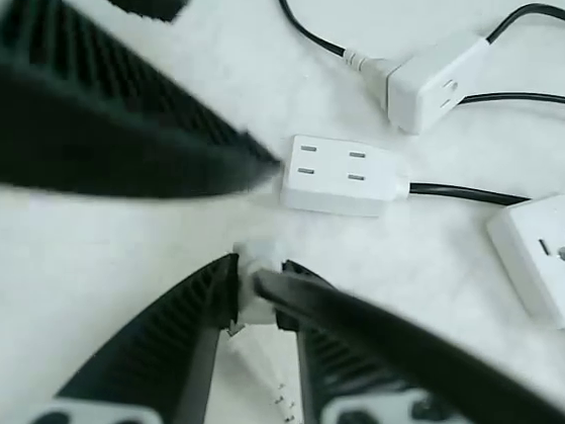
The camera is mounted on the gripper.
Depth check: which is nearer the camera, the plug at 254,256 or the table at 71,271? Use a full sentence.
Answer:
The plug at 254,256 and the table at 71,271 differ in depth, and the closer of them is the plug.
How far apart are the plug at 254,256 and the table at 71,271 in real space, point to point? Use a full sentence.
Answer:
Measured point to point, the plug at 254,256 and the table at 71,271 are 101 millimeters apart.
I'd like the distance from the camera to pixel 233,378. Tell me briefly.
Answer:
Pixel 233,378 sits 172 millimeters from the camera.
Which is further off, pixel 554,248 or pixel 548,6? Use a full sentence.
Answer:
Measured from the camera, the farther of pixel 554,248 and pixel 548,6 is pixel 548,6.
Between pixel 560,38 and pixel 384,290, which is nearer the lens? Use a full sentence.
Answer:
Of pixel 384,290 and pixel 560,38, nearest the camera position is pixel 384,290.
